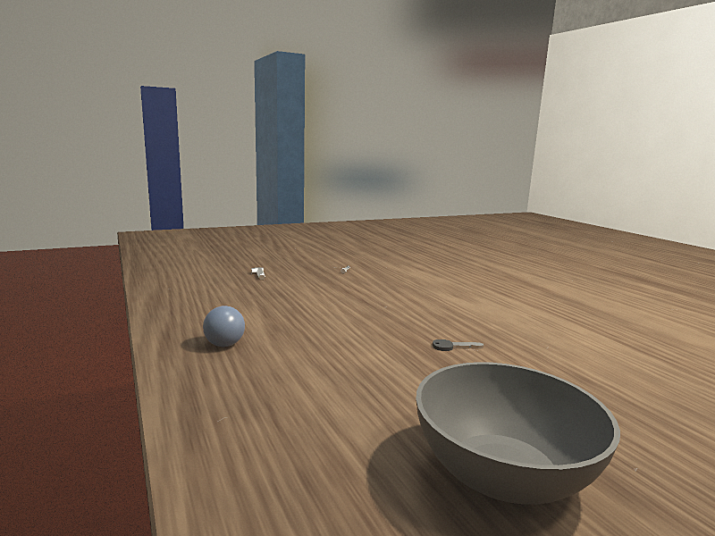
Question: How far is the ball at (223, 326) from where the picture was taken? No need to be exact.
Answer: ~442 millimetres

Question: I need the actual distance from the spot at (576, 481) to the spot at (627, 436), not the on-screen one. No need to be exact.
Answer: ~131 millimetres

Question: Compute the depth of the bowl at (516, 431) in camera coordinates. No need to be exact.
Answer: ~331 millimetres

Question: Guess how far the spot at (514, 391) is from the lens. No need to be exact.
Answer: ~342 millimetres

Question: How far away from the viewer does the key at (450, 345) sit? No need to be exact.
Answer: ~476 millimetres

